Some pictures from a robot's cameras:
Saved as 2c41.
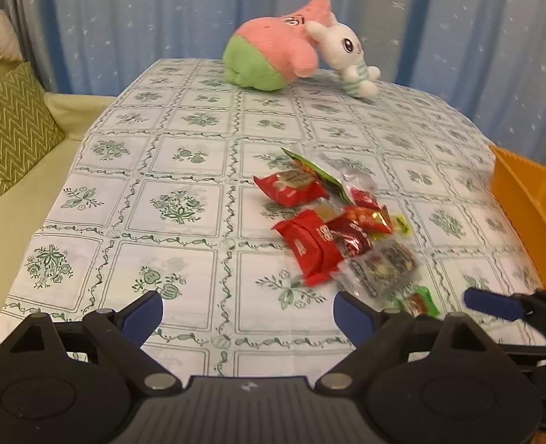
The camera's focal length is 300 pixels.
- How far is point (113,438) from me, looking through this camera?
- 0.039 m
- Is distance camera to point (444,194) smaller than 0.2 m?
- no
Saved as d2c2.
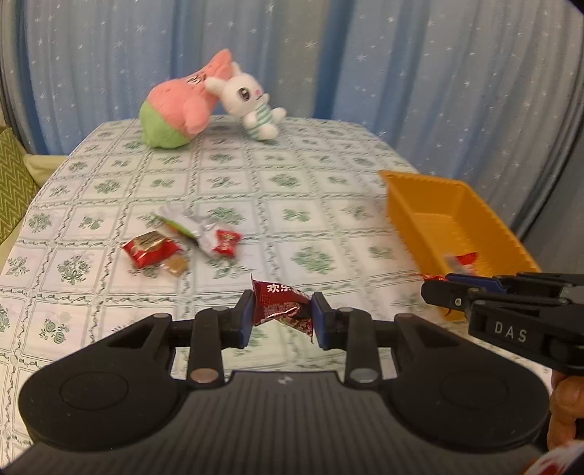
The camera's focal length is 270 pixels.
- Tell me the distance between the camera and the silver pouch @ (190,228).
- 0.315 m
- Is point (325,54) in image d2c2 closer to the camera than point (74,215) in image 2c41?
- no
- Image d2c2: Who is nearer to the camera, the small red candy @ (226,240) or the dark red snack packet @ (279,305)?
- the dark red snack packet
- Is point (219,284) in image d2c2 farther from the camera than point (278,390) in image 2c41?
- yes
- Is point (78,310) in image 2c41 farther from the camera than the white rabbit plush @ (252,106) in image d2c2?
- no
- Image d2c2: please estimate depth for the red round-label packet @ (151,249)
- 0.272 m
